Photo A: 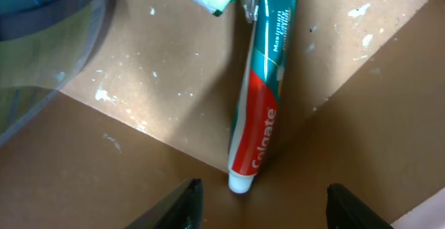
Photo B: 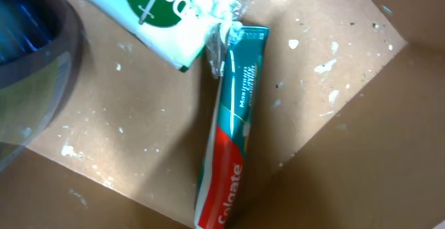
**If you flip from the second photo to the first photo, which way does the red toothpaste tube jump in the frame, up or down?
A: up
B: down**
A

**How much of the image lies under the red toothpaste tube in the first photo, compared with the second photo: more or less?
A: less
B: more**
B

